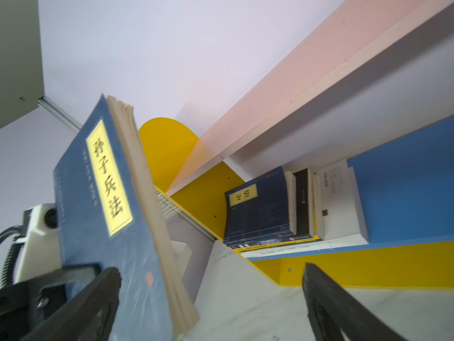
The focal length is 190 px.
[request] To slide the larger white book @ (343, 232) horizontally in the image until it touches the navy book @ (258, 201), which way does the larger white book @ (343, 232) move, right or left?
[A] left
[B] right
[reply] A
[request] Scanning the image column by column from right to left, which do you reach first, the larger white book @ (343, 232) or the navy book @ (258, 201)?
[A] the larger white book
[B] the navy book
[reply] A
